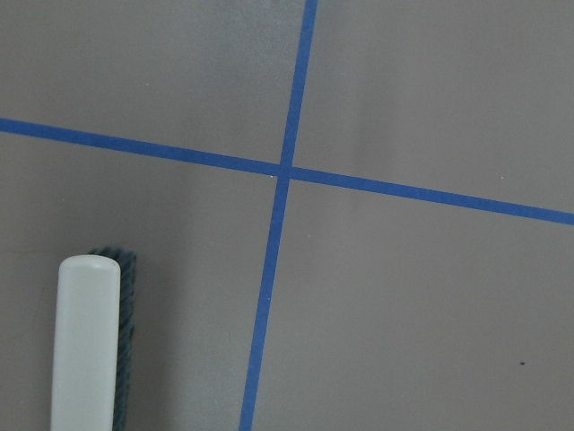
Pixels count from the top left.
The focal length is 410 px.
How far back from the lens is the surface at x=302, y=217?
roughly 336 mm
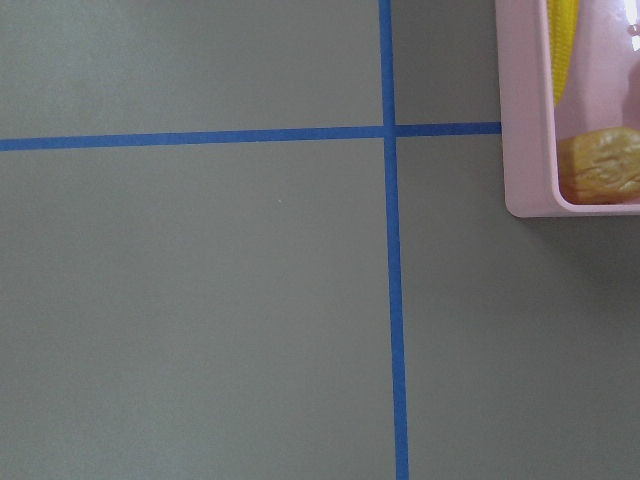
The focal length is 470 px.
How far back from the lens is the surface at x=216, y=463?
roughly 371 mm
